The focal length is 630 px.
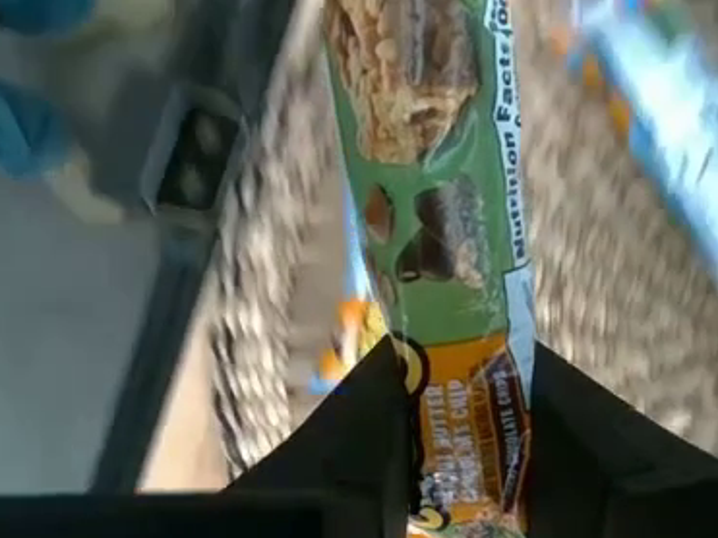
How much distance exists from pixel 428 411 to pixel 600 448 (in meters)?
0.03

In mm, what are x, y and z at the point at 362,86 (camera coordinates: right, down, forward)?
(1, -24, 83)

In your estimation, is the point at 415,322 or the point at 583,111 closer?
the point at 415,322

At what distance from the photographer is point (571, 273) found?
21.4cm

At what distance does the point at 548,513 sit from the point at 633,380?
0.488 ft

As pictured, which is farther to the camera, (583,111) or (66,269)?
(66,269)

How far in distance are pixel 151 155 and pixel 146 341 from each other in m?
0.09

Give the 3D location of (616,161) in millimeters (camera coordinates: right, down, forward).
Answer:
(89, -37, 211)

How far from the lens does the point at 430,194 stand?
8.4cm

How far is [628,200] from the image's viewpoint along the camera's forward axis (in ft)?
0.69

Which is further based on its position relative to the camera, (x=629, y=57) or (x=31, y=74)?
(x=31, y=74)

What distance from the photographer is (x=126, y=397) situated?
0.27 metres

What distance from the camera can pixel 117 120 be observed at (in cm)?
20.7

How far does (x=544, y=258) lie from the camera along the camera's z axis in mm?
217

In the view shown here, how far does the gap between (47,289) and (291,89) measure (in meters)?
1.14

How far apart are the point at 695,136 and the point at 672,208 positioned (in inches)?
0.90

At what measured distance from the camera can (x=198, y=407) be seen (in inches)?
10.18

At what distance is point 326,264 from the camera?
237mm

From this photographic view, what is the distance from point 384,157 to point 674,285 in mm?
160

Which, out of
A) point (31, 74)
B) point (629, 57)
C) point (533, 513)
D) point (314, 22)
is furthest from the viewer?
point (31, 74)

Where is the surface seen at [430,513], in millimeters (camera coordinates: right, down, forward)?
(10, 34, 89)

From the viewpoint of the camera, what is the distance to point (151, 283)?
10.14 inches

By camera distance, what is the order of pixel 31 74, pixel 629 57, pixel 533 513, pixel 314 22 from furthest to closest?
pixel 31 74
pixel 314 22
pixel 629 57
pixel 533 513
